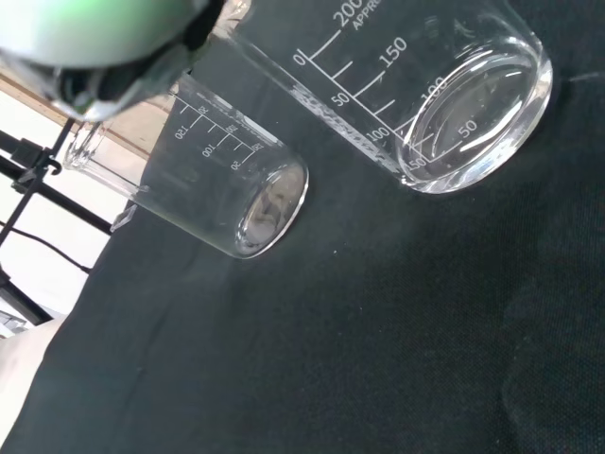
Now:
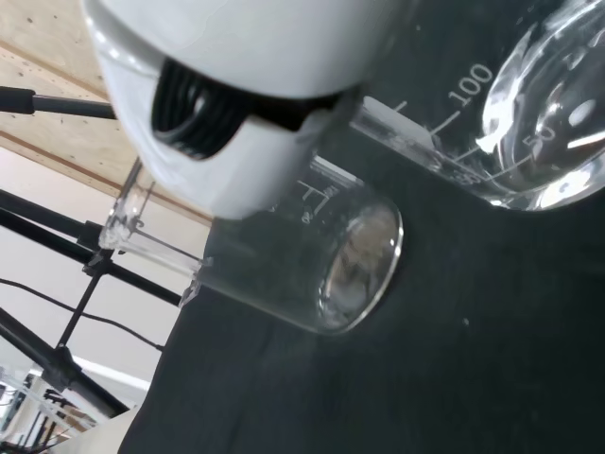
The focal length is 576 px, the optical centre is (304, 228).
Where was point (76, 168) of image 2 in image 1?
[6, 80]
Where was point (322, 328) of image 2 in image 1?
[237, 253]
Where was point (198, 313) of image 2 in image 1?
[129, 237]
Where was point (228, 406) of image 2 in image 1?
[153, 312]
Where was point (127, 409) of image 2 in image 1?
[51, 318]
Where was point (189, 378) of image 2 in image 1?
[118, 291]
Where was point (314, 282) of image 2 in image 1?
[235, 217]
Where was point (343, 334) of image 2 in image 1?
[253, 258]
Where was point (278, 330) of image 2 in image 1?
[202, 254]
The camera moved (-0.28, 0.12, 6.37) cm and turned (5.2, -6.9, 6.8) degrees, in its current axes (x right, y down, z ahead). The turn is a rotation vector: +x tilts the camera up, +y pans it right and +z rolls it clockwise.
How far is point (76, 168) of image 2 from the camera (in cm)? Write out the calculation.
In image 1: (6, 80)
Lens distortion: small
With the camera's turn undone = (6, 80) rotated by (-5.2, 6.9, -6.8) degrees = (82, 170)
Shift in x = 82 - 76 = 6 px, too small to triangulate
Depth by eye: about 187.6 cm
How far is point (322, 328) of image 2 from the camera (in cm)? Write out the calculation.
In image 1: (237, 253)
Lens distortion: small
With the camera's turn undone = (237, 253) rotated by (-5.2, 6.9, -6.8) degrees = (313, 309)
Shift in y = 309 - 328 = -19 px
Pixels from centre = 309 - 228 = 81 px
Depth = (focal length * move down - pixels from centre * move ahead) / shift = (576 * 0.12 - 81 * 6.37) / (-19) = (69.12 - 515.97) / (-19) = -446.85 / (-19) = 23.5 cm
